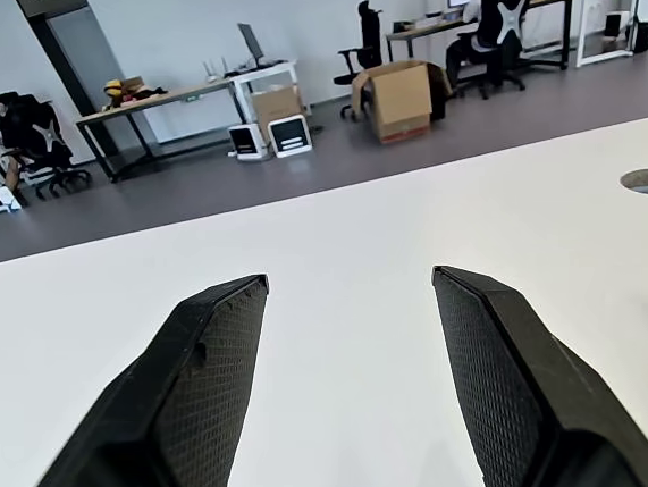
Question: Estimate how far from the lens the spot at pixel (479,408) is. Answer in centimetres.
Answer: 6.8 cm.

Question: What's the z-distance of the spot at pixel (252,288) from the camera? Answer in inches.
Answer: 3.7 in.

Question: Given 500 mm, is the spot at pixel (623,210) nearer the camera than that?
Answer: Yes.

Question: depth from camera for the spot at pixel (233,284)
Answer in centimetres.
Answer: 8.9 cm.

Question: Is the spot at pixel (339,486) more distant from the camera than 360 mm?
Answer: No.

